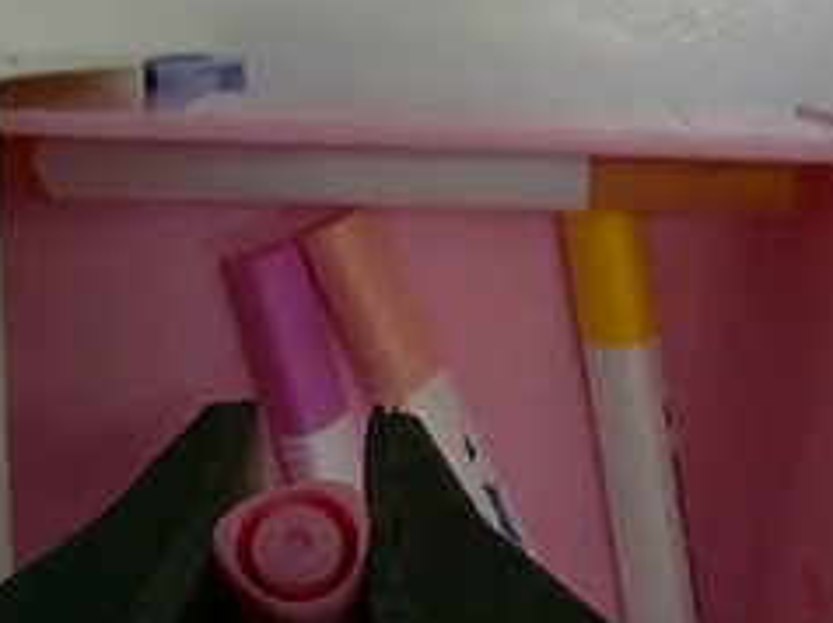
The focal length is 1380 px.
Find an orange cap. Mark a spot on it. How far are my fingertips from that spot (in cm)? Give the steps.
Where the fingertips would meet: at (304, 438), depth ≈ 14.9 cm
Orange cap: at (379, 320), depth ≈ 22.3 cm
Forward = object depth − fingertip depth = 22.3 − 14.9 = 7.4 cm
Right of the fingertips ≈ 0.9 cm
Down from the fingertips ≈ -1.0 cm
Distance = √(forward² + right² + down²) = √(7.4² + 0.9² + (-1.0)²) = 7.5 cm
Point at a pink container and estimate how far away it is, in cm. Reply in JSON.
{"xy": [831, 316], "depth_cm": 19.8}
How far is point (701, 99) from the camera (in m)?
0.30
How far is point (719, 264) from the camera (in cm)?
22.1
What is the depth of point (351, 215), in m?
0.22
